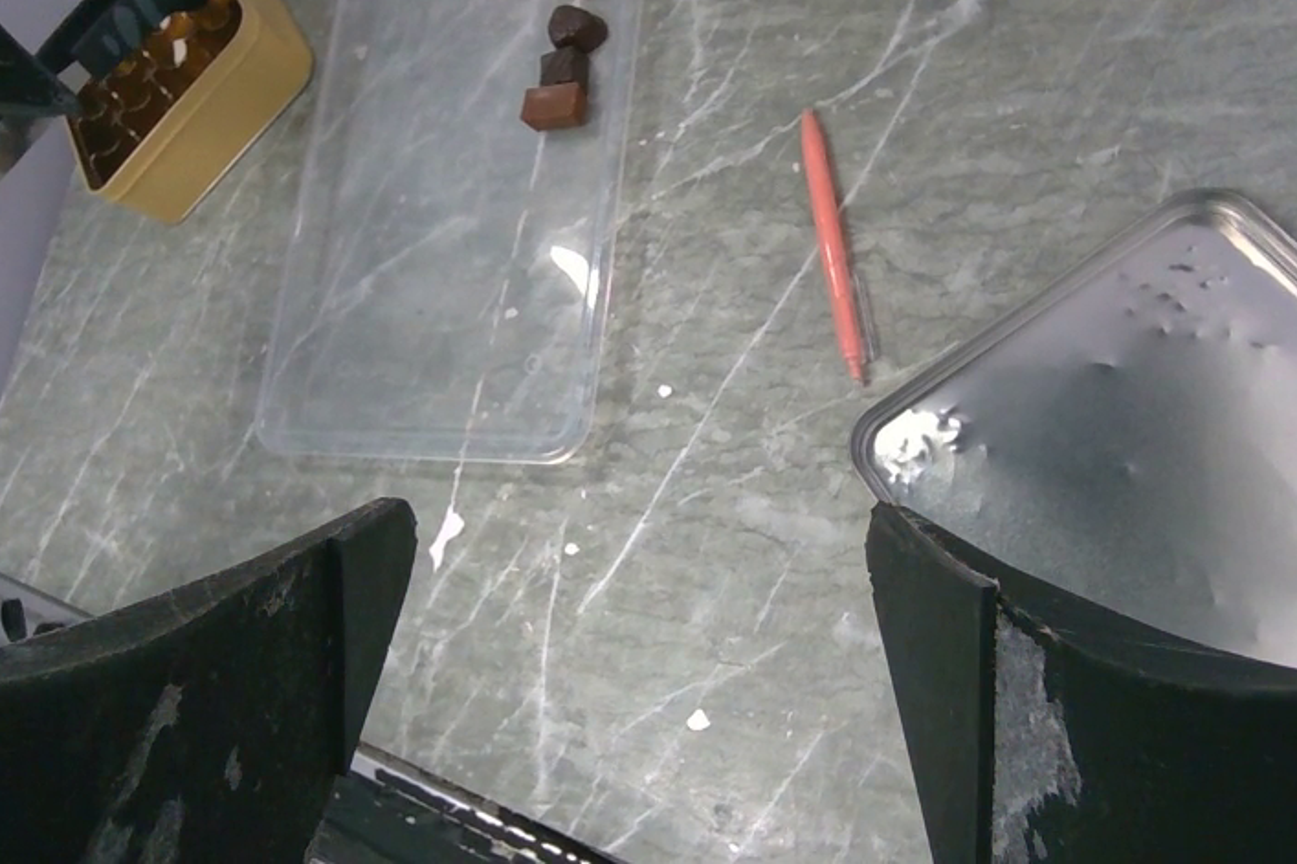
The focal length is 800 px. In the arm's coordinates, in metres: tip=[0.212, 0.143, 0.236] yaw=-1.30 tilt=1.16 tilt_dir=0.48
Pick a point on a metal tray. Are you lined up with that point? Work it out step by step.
Metal tray: pixel (1165, 441)
Going straight down, the gripper lands at: (883, 574)
Offset right in the picture ≈ 0.113 m
Offset up in the picture ≈ 0.049 m
Picture right, in the arm's axes = (cos(yaw), sin(yaw)) = (cos(-1.30), sin(-1.30)) = (0.267, -0.964)
Picture up, in the arm's axes = (-sin(yaw), cos(yaw)) = (0.964, 0.267)
Move = offset right · picture right + offset up · picture up = 0.113 · (0.267, -0.964) + 0.049 · (0.964, 0.267) = (0.077, -0.096) m
New position = tip + move = (0.212, 0.143) + (0.077, -0.096) = (0.289, 0.047) m
Length of the move = √(0.077² + (-0.096)²) = 0.123 m
Lined up (within 0.02 m)? 0.123 ≥ 0.02, so no
